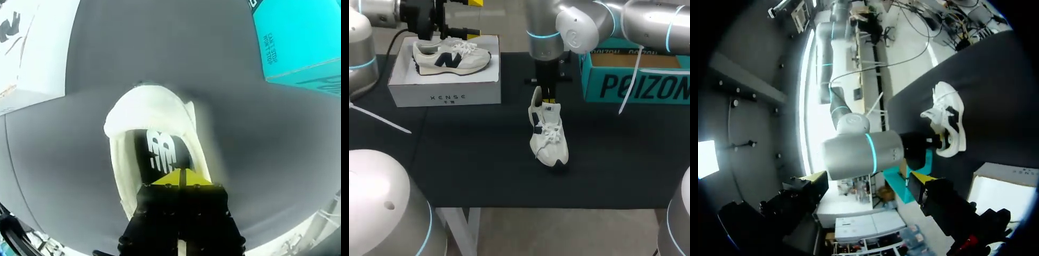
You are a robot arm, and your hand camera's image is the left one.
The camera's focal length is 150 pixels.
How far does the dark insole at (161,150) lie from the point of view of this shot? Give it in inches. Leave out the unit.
5.7
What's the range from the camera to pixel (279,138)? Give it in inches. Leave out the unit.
7.6
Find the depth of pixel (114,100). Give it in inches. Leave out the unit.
7.2
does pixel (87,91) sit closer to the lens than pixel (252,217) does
yes
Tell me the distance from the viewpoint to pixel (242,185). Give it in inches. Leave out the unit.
8.0
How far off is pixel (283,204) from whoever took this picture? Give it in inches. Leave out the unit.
8.4
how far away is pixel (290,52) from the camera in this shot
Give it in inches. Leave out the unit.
4.3
